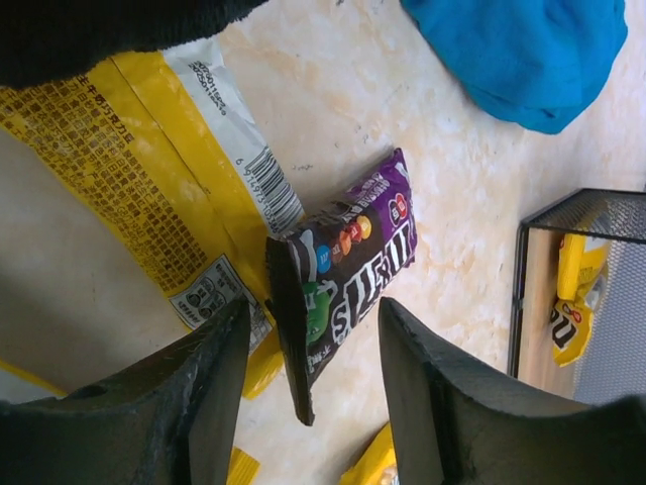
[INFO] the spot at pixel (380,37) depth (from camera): 20 cm.
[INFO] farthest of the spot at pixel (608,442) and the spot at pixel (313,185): The spot at pixel (313,185).
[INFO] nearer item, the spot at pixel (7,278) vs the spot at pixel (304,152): The spot at pixel (7,278).
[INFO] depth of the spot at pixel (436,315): 28 cm.
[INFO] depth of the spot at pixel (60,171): 11 cm.
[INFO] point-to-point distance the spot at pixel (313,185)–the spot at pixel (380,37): 8 cm.
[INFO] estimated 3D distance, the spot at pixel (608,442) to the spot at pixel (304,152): 16 cm.
